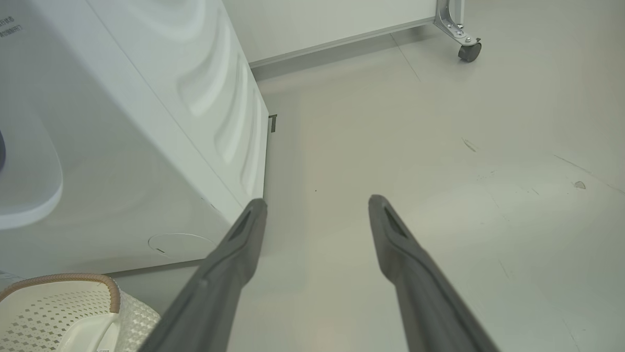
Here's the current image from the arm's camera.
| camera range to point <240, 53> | 59.0 cm |
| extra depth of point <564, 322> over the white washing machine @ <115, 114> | 8.9 cm |
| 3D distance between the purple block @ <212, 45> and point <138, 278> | purple block not found |
